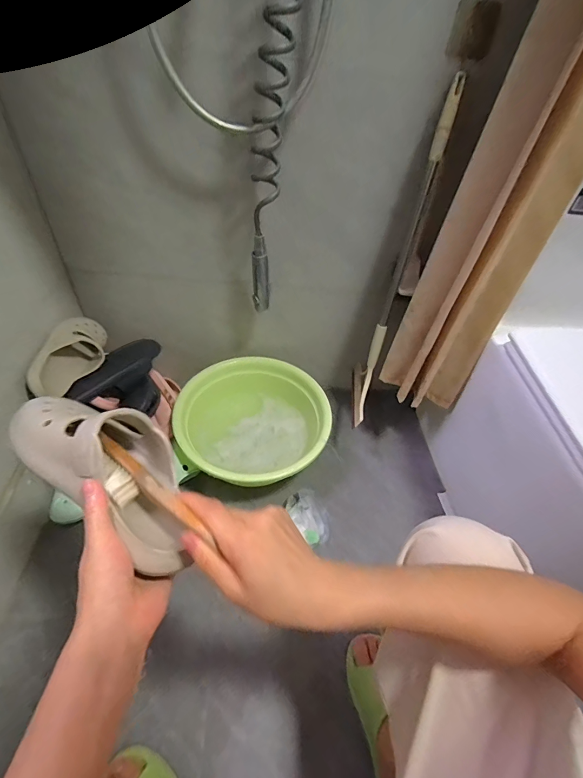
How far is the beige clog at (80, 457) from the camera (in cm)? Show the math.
Endpoints: (22, 405), (189, 563)
Actual span ≈ 22.8 cm
Apparent span = √((189 − 22)² + (563 − 405)²) = 230 px
Focal length ≈ 370 px
Distance from the camera = focal length × actual span ÷ apparent span = 370 × 22.8 ÷ 230 = 36.7 cm
